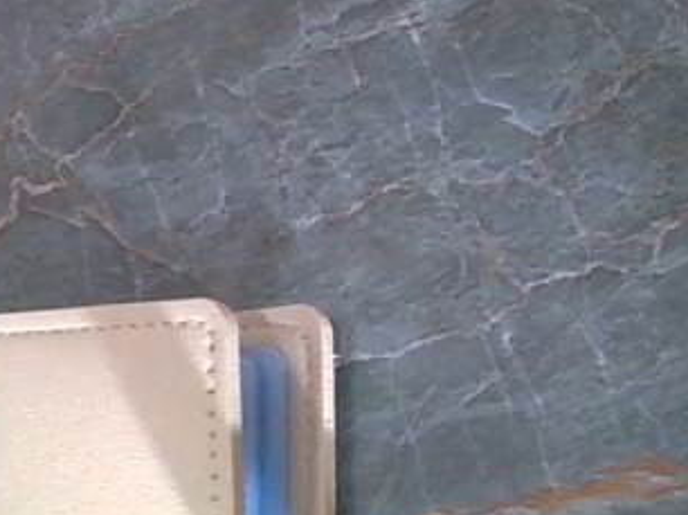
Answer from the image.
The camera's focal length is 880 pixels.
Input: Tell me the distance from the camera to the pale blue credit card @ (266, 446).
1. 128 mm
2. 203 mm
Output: 1. 128 mm
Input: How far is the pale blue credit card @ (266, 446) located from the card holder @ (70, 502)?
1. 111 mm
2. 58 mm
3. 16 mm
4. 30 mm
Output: 4. 30 mm
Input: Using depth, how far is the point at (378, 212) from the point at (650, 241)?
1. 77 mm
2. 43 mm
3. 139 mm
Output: 2. 43 mm
